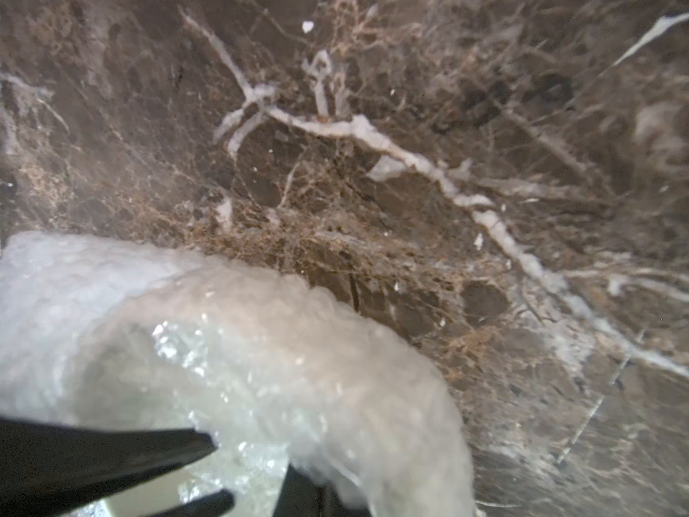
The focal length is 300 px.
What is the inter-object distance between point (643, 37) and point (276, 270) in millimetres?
137

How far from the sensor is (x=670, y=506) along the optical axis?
11.8 centimetres

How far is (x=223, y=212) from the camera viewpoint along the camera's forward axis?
13.5 cm

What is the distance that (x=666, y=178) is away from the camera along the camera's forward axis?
0.096m

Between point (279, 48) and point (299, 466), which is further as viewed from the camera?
point (279, 48)

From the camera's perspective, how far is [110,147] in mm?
142

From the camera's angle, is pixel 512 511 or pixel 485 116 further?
pixel 512 511

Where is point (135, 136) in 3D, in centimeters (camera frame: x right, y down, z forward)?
(-10.2, -5.5, 13.7)

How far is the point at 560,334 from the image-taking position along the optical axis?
114mm

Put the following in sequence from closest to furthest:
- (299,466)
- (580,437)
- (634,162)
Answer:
(299,466) < (634,162) < (580,437)

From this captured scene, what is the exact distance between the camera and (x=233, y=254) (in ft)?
0.457

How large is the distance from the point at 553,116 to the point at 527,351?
0.076 metres

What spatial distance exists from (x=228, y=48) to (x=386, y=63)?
6.4cm

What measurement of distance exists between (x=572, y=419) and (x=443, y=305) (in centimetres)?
6.1

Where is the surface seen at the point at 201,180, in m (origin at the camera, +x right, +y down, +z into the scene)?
(-0.067, -0.034, 0.134)

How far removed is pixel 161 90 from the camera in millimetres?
128

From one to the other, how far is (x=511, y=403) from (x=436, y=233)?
0.070 m

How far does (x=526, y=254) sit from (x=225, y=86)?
13.0 cm

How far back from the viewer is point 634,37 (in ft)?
0.297

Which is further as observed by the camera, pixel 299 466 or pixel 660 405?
pixel 660 405

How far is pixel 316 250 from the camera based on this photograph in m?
0.129

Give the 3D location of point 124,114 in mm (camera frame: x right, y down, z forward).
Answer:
(-106, -64, 136)

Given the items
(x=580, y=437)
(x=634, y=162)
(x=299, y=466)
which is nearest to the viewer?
(x=299, y=466)
